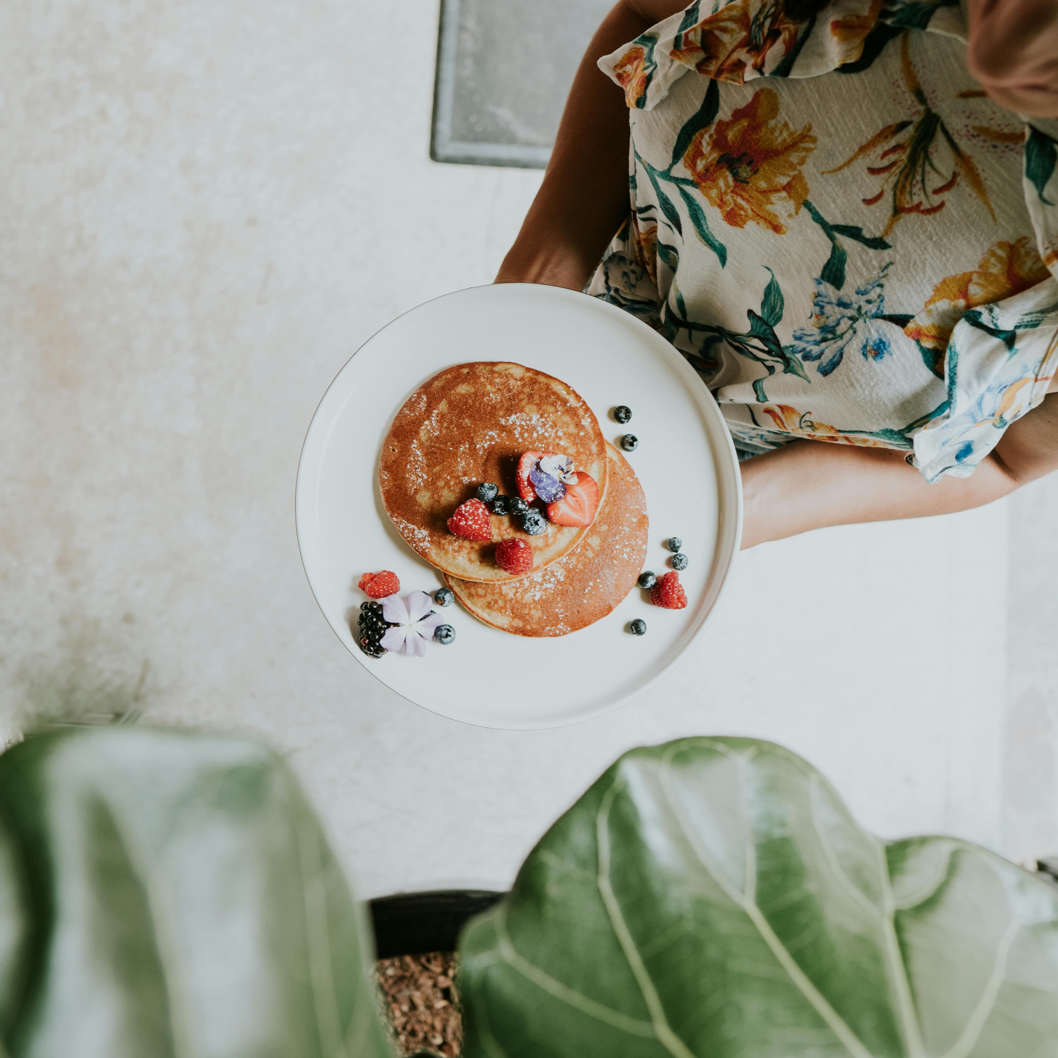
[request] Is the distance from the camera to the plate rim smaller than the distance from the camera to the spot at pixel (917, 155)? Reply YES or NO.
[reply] NO
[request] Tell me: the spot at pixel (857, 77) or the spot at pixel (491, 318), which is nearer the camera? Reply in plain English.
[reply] The spot at pixel (857, 77) is closest.
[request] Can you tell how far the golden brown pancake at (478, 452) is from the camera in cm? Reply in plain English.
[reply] About 53.8 centimeters from the camera.
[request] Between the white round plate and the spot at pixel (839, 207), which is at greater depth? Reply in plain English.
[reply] The white round plate, by depth.
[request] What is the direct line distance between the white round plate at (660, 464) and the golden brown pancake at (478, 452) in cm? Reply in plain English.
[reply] It comes to 11.1 centimeters.
